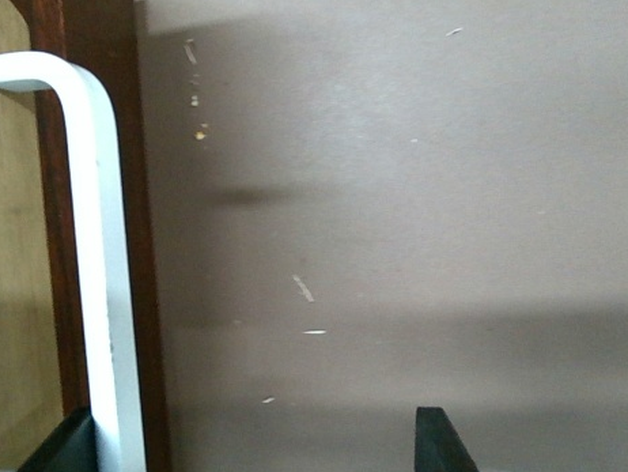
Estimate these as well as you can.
1. Of the spot at (507, 184) and the white loop handle @ (106, 297), which sits deeper in the scene?
spot at (507, 184)
2. Of the spot at (366, 464) and the spot at (617, 46), which sits deeper in the scene?
spot at (366, 464)
3. Of the spot at (181, 125) and the spot at (578, 181), which sits deeper in the scene?
spot at (181, 125)
4. Of the spot at (16, 317) and the spot at (260, 323), which sits deeper in the scene?
spot at (260, 323)
